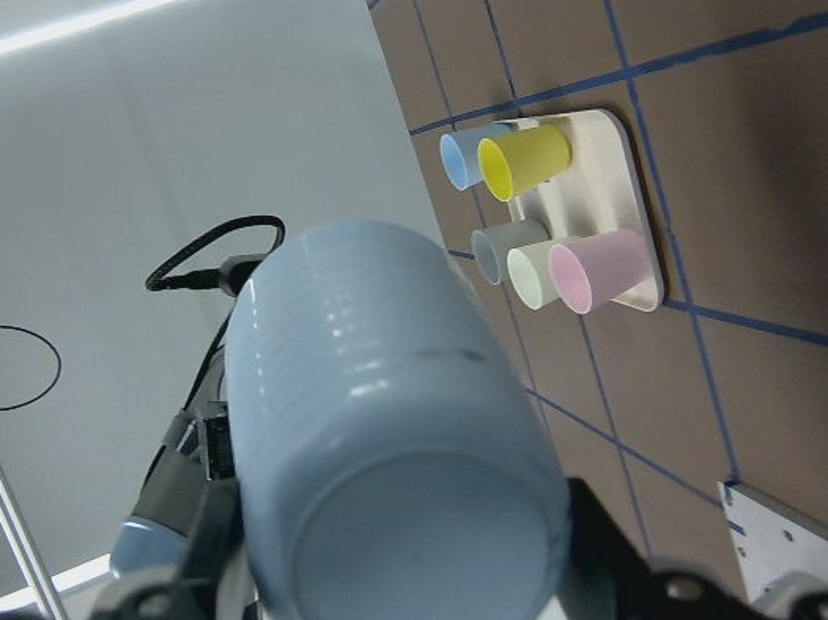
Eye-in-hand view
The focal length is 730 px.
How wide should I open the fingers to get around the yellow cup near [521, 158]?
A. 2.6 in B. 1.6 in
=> A. 2.6 in
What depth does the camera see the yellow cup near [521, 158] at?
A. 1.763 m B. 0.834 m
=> B. 0.834 m
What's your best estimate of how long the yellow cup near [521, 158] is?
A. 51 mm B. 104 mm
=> B. 104 mm
